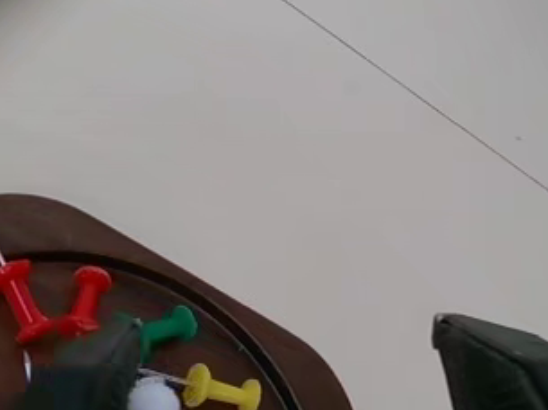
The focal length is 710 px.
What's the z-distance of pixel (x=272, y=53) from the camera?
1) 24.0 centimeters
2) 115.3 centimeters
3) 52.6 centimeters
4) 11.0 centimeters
1
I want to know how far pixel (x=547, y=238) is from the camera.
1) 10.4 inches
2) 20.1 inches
1
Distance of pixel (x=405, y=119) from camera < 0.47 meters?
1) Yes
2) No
1
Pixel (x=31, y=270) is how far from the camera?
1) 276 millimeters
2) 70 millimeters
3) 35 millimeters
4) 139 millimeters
4
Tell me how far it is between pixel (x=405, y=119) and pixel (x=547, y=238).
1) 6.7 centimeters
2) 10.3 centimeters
1
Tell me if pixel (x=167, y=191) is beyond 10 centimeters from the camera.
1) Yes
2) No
1
